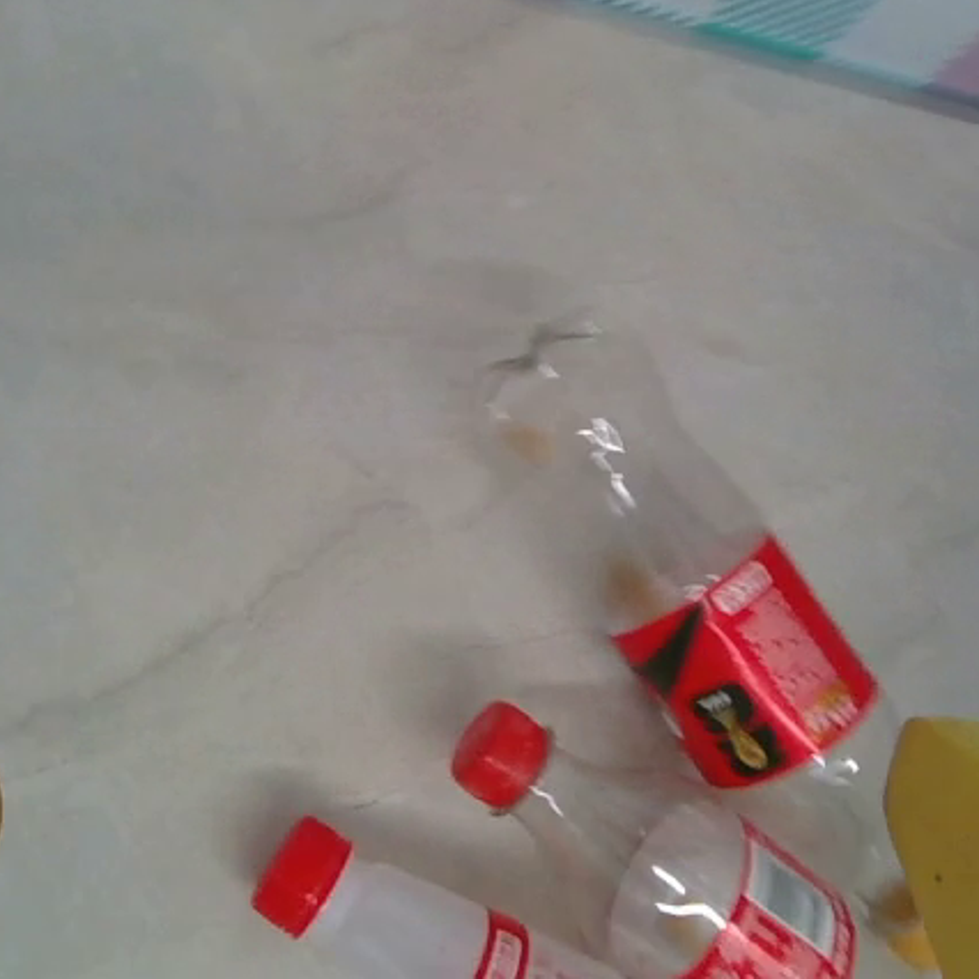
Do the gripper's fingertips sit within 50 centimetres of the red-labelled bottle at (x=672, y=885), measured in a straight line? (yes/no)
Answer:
Yes.
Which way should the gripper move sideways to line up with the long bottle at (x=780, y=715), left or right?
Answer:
Right.
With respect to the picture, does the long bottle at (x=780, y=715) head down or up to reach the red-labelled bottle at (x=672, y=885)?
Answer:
Down.
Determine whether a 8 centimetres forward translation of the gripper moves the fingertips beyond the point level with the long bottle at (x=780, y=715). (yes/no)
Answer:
No.
